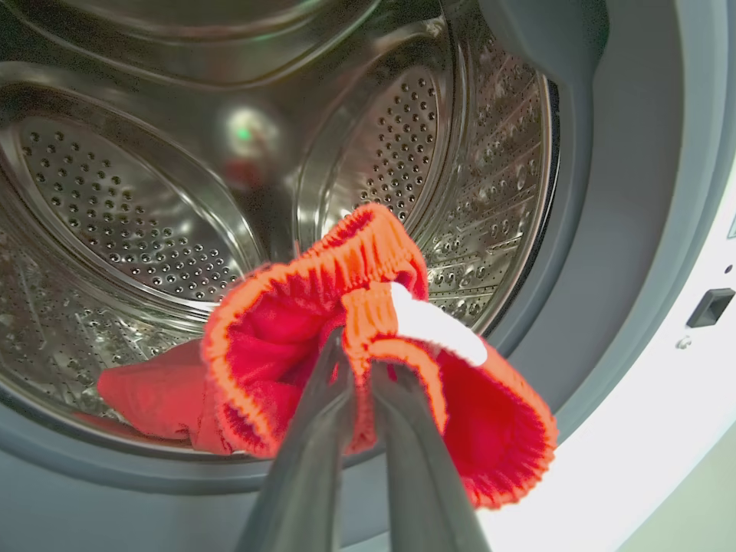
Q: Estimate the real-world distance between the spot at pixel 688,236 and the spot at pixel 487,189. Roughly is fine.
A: ~256 millimetres
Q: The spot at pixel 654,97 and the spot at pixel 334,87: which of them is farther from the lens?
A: The spot at pixel 334,87
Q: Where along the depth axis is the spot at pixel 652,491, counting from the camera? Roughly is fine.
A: ~248 millimetres
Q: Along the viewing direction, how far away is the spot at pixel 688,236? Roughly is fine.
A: ~136 millimetres
